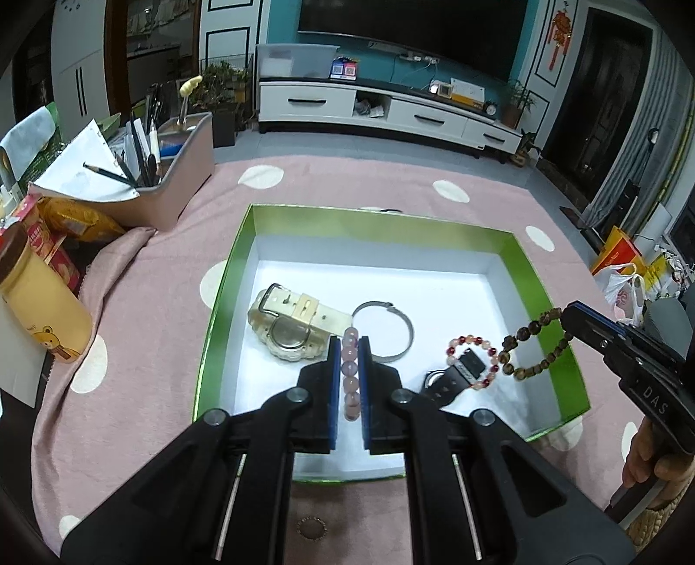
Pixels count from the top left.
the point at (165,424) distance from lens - 0.150m
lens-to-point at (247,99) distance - 1.416m
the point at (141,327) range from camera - 0.197m
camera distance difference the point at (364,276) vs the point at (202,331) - 0.066m
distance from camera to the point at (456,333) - 0.246m
